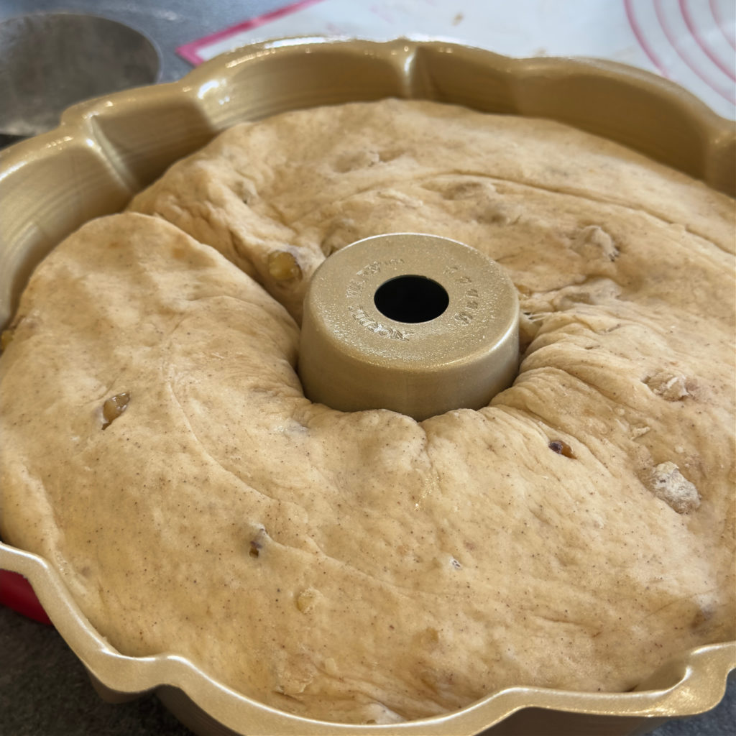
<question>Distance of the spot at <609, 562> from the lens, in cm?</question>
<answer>27.8cm</answer>
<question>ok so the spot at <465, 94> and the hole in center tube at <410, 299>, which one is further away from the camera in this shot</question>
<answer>the spot at <465, 94></answer>
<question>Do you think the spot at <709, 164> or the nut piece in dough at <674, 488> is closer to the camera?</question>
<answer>the nut piece in dough at <674, 488></answer>
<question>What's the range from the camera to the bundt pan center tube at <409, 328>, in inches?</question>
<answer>11.9in</answer>
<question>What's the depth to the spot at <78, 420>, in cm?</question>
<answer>30.5cm</answer>
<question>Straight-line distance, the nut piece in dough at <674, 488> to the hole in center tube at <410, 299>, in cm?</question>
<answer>8.8cm</answer>
